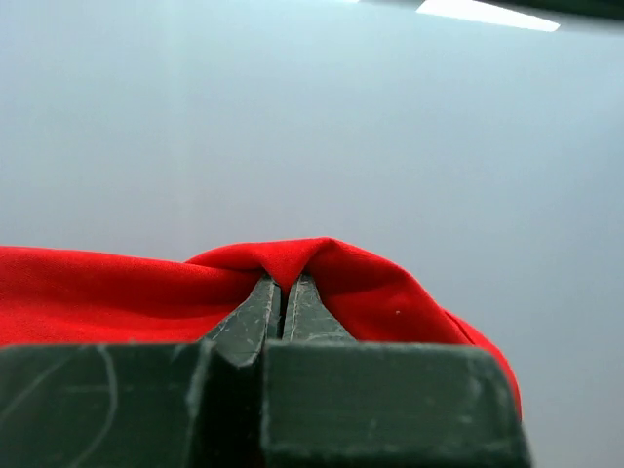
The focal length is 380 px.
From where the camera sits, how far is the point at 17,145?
0.321 m

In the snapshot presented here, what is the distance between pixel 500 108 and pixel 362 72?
0.182m

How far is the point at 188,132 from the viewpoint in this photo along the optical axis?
0.357 metres

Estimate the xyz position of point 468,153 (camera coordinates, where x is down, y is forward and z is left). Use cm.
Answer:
(-9.6, 43.3, -18.6)

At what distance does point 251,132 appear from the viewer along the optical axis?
0.373 meters

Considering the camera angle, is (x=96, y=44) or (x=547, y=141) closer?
(x=96, y=44)

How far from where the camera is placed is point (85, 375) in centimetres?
3.3

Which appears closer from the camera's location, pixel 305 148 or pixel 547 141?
pixel 305 148

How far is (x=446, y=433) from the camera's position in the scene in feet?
0.097

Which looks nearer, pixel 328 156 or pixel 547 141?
pixel 328 156

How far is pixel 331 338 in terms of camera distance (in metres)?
0.082

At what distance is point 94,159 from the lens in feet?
1.082

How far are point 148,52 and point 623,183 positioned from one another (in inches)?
22.80

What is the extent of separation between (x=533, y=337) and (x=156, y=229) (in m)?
0.387

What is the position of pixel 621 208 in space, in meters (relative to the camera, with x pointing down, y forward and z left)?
(-0.036, 0.467, -0.391)

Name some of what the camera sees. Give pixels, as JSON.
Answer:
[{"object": "red trousers", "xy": [323, 267]}]

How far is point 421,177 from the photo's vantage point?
40.8cm

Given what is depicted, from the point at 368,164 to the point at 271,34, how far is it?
179mm
